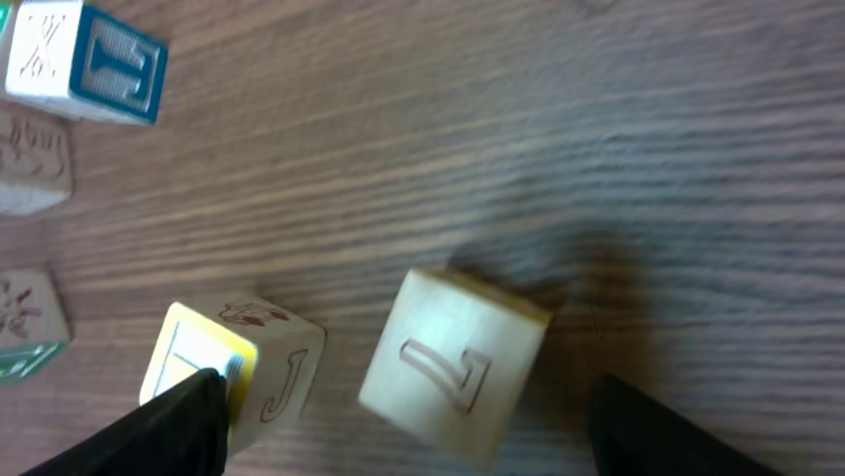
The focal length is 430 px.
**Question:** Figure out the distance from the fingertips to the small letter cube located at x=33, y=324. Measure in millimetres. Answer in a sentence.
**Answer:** The gap from the gripper tips to the small letter cube located at x=33, y=324 is around 153 mm.

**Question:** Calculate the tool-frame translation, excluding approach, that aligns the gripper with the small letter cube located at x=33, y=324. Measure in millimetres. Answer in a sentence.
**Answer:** The alignment correction needed for the small letter cube located at x=33, y=324 in the gripper frame is 141 mm left and 23 mm down.

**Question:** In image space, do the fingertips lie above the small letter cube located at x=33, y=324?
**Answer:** No.

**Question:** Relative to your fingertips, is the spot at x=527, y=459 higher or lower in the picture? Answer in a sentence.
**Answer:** In the picture, the spot at x=527, y=459 appears lower than the fingertips.

